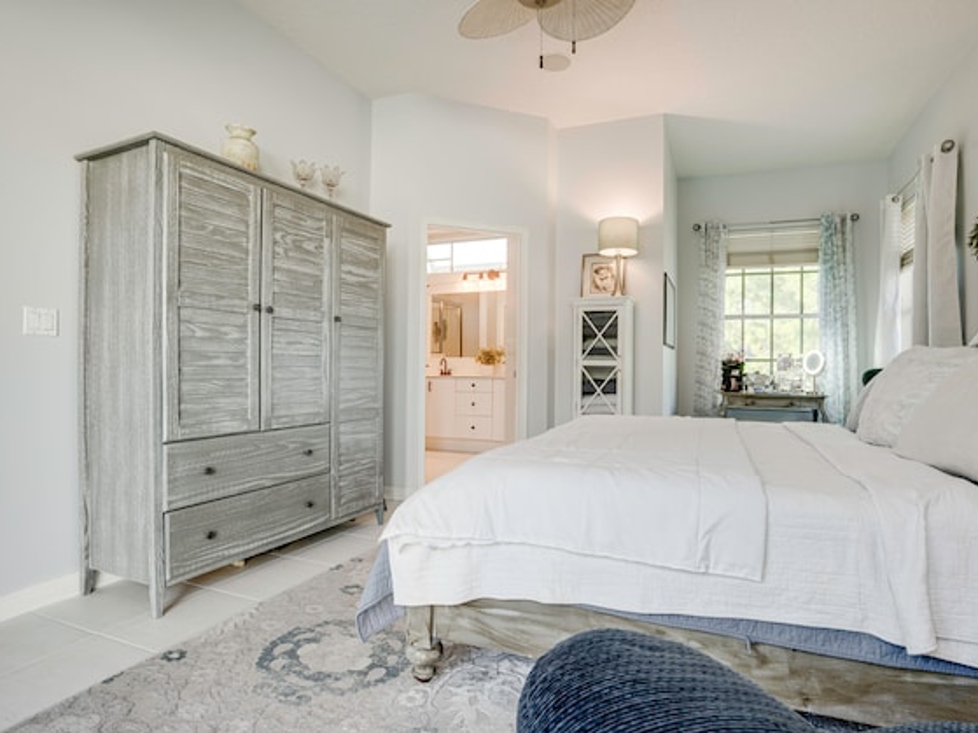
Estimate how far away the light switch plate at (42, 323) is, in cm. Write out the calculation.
Edges: (22, 321), (58, 321)
Real size ~ 14.5 cm
Size in pixels = 58 - 22 = 36 px
Focal length ~ 550 px
Depth = focal length * real size / size in pixels = 550 * 14.5 / 36 = 221.5 cm
